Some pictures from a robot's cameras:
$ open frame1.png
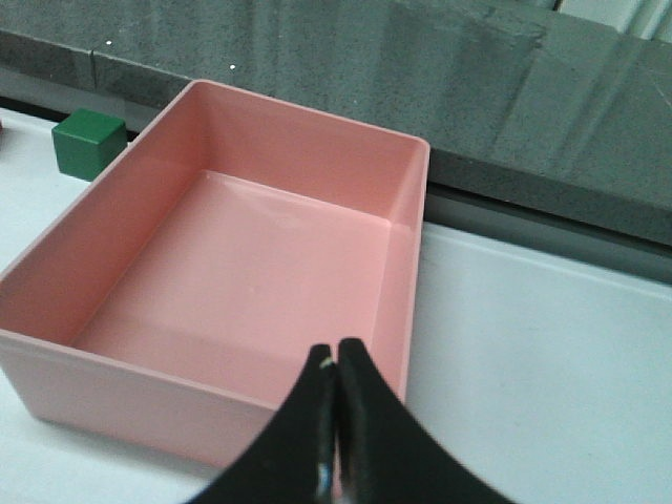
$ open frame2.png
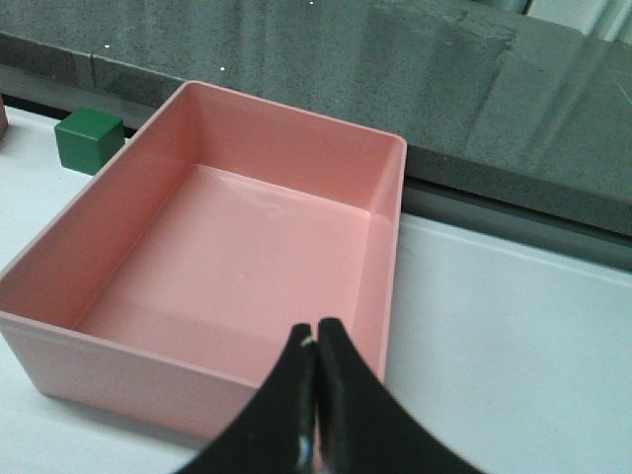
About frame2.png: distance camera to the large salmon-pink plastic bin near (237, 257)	18.5 inches
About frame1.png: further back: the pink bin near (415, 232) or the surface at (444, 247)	the surface at (444, 247)
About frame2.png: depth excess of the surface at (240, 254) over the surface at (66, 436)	5.8 inches
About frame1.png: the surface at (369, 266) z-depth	19.7 inches
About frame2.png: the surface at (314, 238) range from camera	20.2 inches
